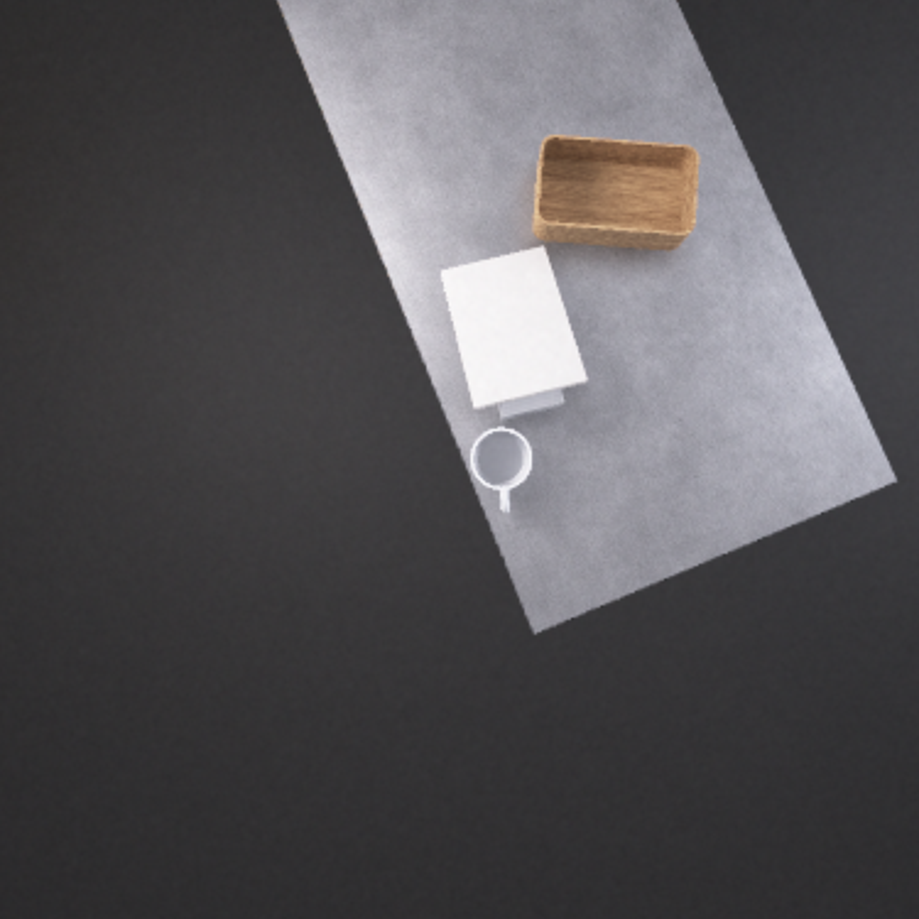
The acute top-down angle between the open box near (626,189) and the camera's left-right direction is 5°.
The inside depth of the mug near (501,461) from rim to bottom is 5.7 centimeters.
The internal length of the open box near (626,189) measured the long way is 19.6 centimeters.
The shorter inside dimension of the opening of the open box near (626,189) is 11.1 centimeters.
